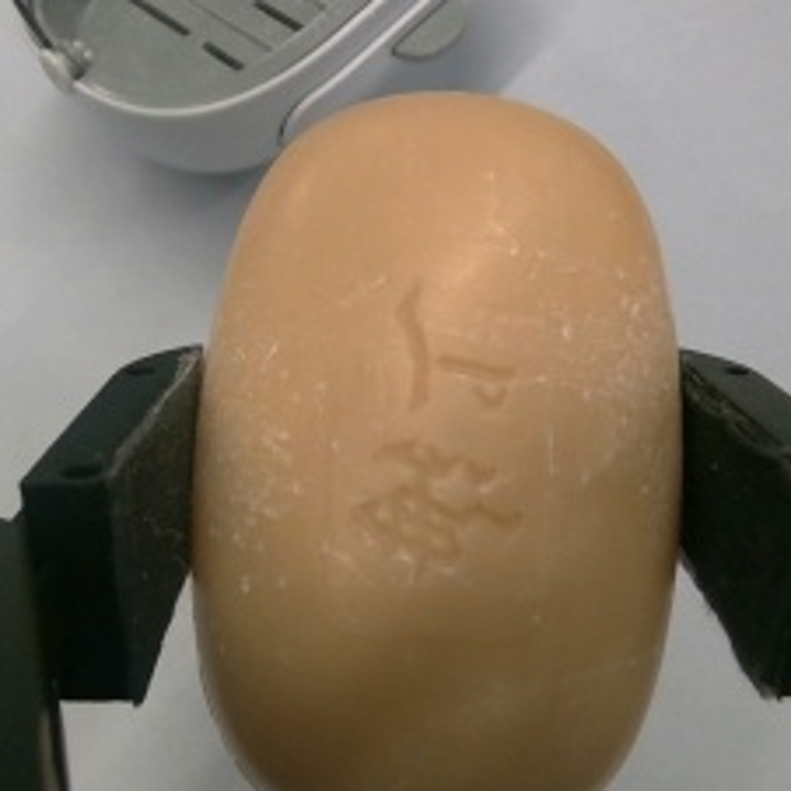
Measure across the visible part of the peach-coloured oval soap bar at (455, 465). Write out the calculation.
Real span ≈ 5.8 cm
Opposite edges: (197, 465), (677, 465)
Apparent span = 677 - 197 = 480 px
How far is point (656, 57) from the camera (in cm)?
21.9
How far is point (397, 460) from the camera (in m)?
0.079
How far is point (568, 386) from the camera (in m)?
0.082
